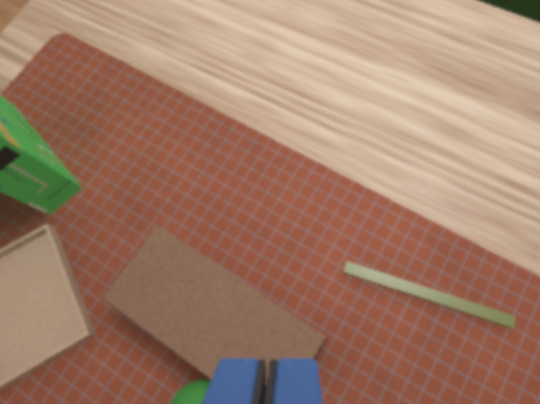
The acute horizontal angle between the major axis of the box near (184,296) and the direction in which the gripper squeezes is 32 degrees.
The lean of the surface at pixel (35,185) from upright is 0 degrees.
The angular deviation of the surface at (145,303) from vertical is 90 degrees.
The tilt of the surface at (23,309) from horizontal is 0 degrees.
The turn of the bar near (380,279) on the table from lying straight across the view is 20 degrees.
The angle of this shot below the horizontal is 71 degrees.
